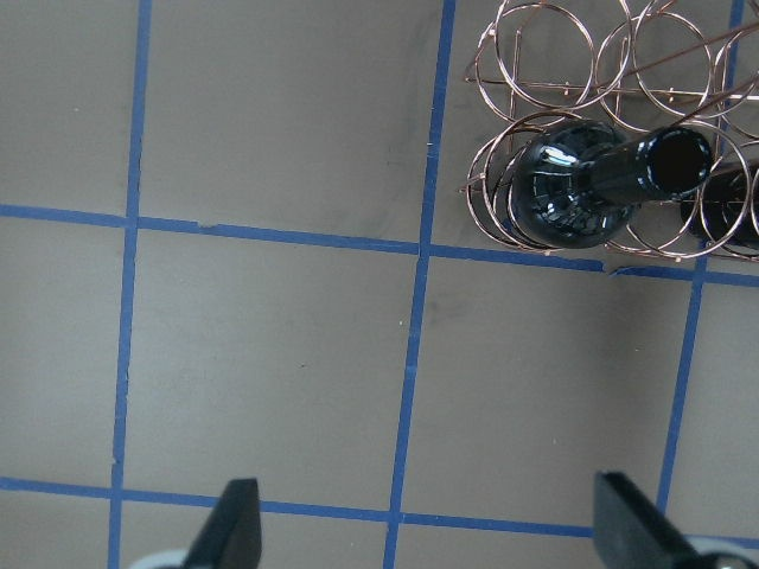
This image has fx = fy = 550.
end effector to the bottle located at (581, 180) axial (cm) = 12.1
claw alignment to the bottle located at (581, 180) (cm; positive means right and up) = [8.6, 10.0]
